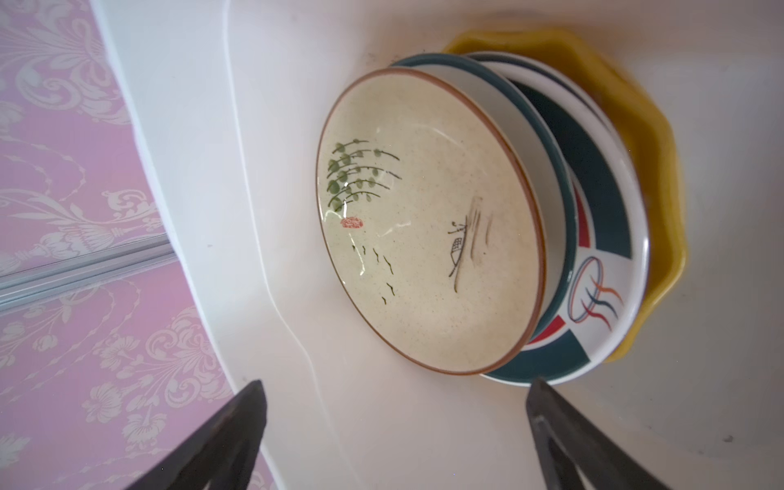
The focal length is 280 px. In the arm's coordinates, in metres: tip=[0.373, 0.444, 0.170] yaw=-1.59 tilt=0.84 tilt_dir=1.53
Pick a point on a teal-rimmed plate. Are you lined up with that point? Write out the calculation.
Teal-rimmed plate: pixel (546, 169)
Spot straight below the gripper: (508, 293)
Error right in the picture ≈ 0.005 m
Error up in the picture ≈ 0.061 m
Picture right, in the arm's axes = (cos(yaw), sin(yaw)) = (cos(-1.59), sin(-1.59)) = (-0.019, -1.000)
Picture up, in the arm's axes = (-sin(yaw), cos(yaw)) = (1.000, -0.019)
Move = error right × picture right + error up × picture up = 0.005 × (-0.019, -1.000) + 0.061 × (1.000, -0.019) = (0.061, -0.006) m
Target = tip + move = (0.373, 0.444) + (0.061, -0.006) = (0.434, 0.438) m
Distance to move = √(0.061² + (-0.006)²) = 0.061 m
Lined up (within 0.02 m)? 0.061 ≥ 0.02, so no
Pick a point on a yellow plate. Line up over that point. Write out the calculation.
Yellow plate: pixel (653, 161)
Spot straight below the gripper: (508, 293)
Error right in the picture ≈ 0.035 m
Error up in the picture ≈ 0.065 m
Picture right, in the arm's axes = (cos(yaw), sin(yaw)) = (cos(-1.59), sin(-1.59)) = (-0.019, -1.000)
Picture up, in the arm's axes = (-sin(yaw), cos(yaw)) = (1.000, -0.019)
Move = error right × picture right + error up × picture up = 0.035 × (-0.019, -1.000) + 0.065 × (1.000, -0.019) = (0.064, -0.036) m
Target = tip + move = (0.373, 0.444) + (0.064, -0.036) = (0.437, 0.408) m
Distance to move = √(0.064² + (-0.036)²) = 0.073 m
Lined up before moving (within 0.02 m)? 0.073 ≥ 0.02, so no
